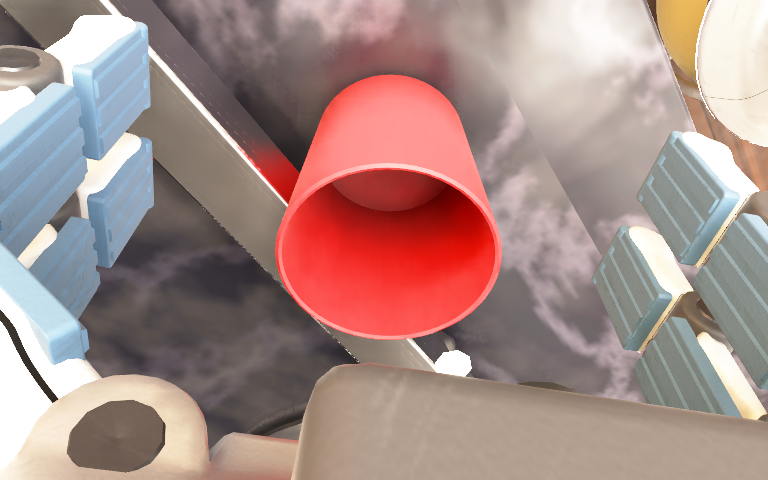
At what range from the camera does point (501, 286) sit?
303 millimetres

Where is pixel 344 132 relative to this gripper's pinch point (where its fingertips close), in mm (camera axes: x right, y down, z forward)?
(-17, -17, 47)

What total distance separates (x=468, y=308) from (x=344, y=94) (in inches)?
3.76

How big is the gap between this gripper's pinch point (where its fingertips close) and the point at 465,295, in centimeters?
7.4

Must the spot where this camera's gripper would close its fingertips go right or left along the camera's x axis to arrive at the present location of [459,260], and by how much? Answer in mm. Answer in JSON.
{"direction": "right", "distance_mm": 24}

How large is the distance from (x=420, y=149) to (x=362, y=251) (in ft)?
0.238

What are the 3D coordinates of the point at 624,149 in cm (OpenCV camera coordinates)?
(10.3, -3.9, 25.5)

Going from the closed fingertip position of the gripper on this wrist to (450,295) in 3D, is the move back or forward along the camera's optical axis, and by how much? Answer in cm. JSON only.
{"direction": "forward", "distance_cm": 6.6}

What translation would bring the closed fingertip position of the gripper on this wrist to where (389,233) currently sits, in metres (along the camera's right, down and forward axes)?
(-0.002, 0.015, 0.105)

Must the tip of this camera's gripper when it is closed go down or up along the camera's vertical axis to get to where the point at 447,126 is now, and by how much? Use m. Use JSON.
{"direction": "up", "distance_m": 0.022}

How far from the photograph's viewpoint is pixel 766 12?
70.6 cm

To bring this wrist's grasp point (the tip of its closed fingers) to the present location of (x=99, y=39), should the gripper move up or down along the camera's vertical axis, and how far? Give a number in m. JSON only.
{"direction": "up", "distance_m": 0.020}

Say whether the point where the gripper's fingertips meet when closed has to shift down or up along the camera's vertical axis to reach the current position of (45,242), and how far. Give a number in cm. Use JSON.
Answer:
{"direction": "down", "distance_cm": 1.9}

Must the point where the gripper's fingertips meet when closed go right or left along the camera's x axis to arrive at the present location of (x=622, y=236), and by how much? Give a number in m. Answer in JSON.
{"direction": "right", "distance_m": 0.058}

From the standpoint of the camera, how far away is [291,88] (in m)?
0.241

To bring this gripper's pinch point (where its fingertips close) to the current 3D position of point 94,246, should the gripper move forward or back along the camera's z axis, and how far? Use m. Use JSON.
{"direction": "back", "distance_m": 0.019}

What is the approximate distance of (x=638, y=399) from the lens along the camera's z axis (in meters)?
0.355

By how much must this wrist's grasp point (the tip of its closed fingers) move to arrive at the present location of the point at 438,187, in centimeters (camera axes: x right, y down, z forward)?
(2.0, -0.5, 10.9)

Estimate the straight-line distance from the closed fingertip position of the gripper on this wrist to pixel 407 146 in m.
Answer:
0.033

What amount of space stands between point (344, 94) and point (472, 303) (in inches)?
3.74
